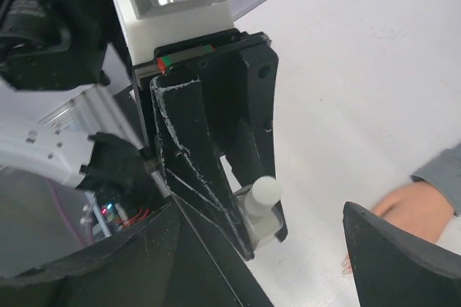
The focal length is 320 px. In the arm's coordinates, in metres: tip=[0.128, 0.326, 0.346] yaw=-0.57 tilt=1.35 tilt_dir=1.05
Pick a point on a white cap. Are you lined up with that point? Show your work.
White cap: at (264, 196)
Spot straight below the gripper: (308, 290)
Error right in the picture ≈ -0.001 m
Error up in the picture ≈ 0.013 m
Picture right, in the arm's axes = (cos(yaw), sin(yaw)) = (cos(-0.57), sin(-0.57)) = (0.842, -0.540)
Picture up, in the arm's axes = (-sin(yaw), cos(yaw)) = (0.540, 0.842)
Move = error right * picture right + error up * picture up = -0.001 * (0.842, -0.540) + 0.013 * (0.540, 0.842) = (0.006, 0.011) m
Goal = tip + move = (0.128, 0.326) + (0.006, 0.011) = (0.134, 0.337) m
Length of the move = sqrt(0.006^2 + 0.011^2) = 0.013 m
Lined up (within 0.02 m)? 0.013 < 0.02, so yes
